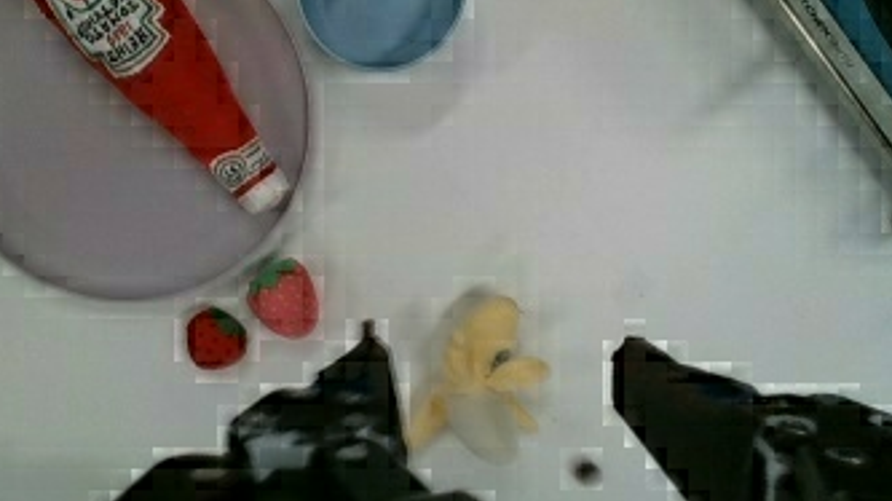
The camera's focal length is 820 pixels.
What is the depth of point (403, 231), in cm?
57.7
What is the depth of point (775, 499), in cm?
11.7
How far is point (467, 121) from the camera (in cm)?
57.9
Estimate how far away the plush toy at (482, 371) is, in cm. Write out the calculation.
Actual span ≈ 10.9 cm
Endpoints: (467, 446), (499, 292)
Apparent span = √((499 − 467)² + (446 − 292)²) = 157 px
Depth = focal length × actual span / apparent span = 820 × 10.9 / 157 = 56.9 cm
